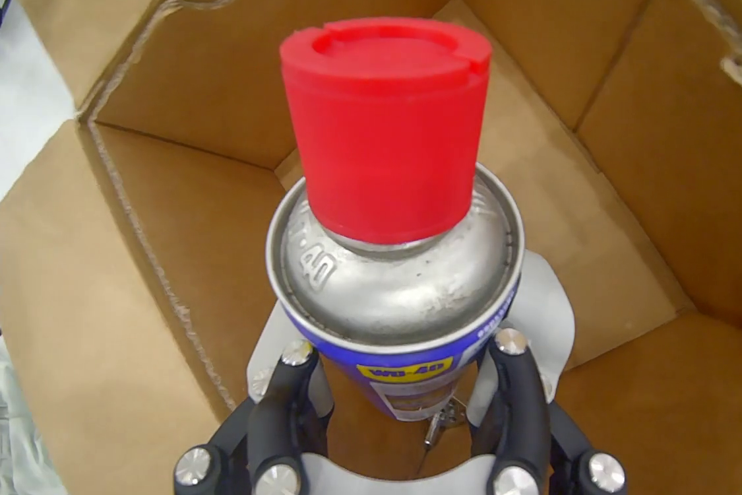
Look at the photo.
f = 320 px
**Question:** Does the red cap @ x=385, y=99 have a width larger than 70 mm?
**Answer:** No.

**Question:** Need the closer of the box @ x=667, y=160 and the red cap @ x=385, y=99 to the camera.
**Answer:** The red cap.

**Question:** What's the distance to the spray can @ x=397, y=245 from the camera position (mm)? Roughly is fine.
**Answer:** 61 mm.

